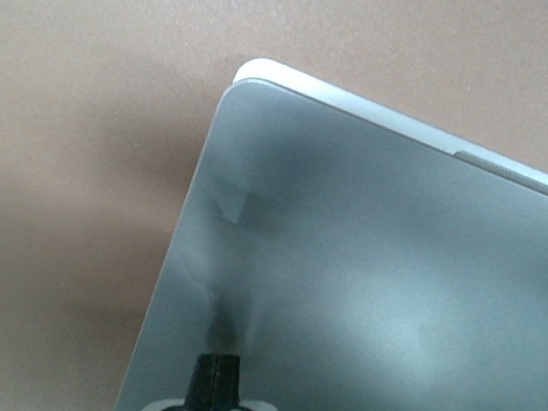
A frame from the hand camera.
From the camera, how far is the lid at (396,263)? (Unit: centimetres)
18.3
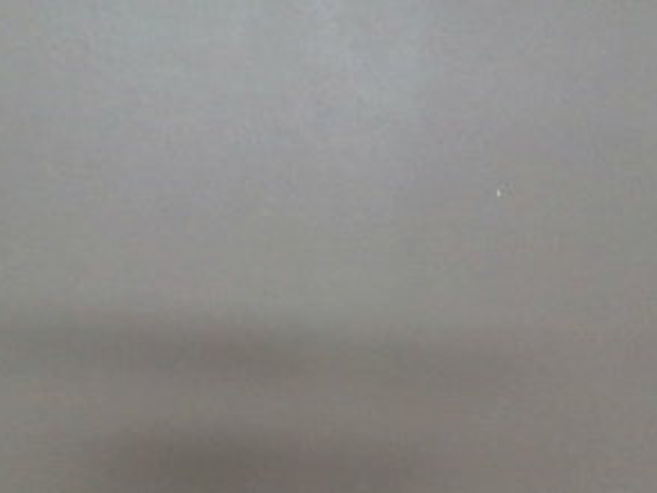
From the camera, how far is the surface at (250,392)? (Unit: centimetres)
56.4
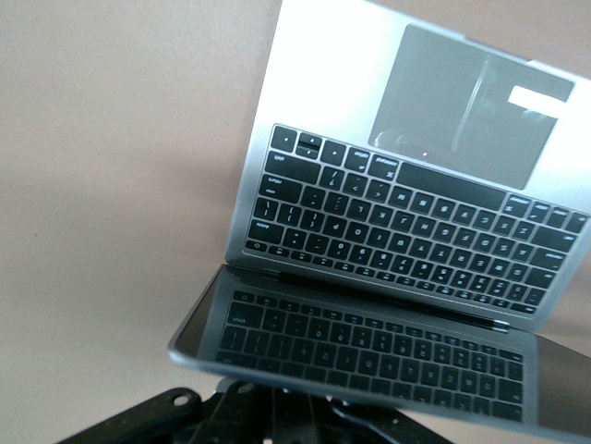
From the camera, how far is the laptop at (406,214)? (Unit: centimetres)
28.6
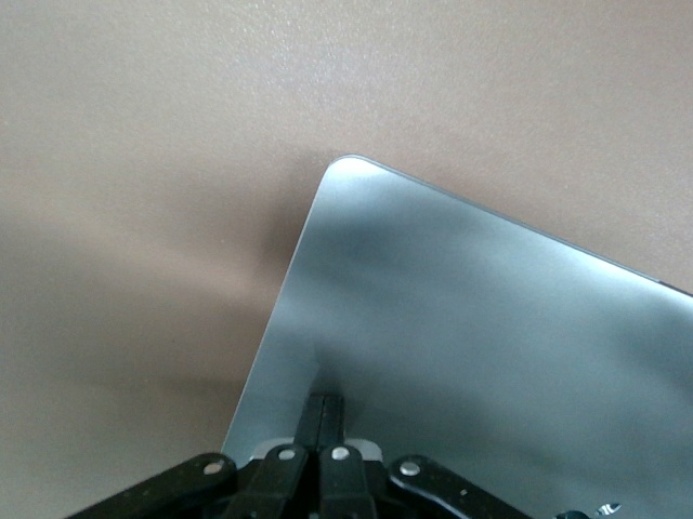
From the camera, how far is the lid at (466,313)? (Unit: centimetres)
15.4
